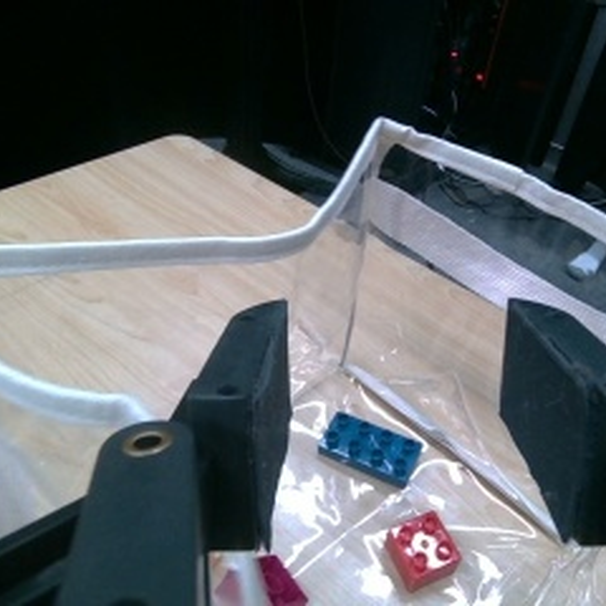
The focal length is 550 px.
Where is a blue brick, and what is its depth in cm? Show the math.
Position in the image: (369, 448)
Opposite edges: (325, 429), (416, 467)
Span in pixels = √((416 − 325)² + (467 − 429)²) = 99 px
Actual span ≈ 6.4 cm
Depth = focal length × actual span / span in pixels = 550 × 6.4 / 99 = 35.6 cm
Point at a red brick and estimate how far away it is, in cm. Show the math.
Position in the image: (420, 546)
Opposite edges: (393, 564), (450, 536)
Span in pixels = √((450 − 393)² + (564 − 536)²) = 64 px
Actual span ≈ 3.6 cm
Depth = focal length × actual span / span in pixels = 550 × 3.6 / 64 = 30.9 cm
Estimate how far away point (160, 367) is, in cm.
40.6
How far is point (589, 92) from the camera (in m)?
1.85
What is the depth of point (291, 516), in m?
0.33
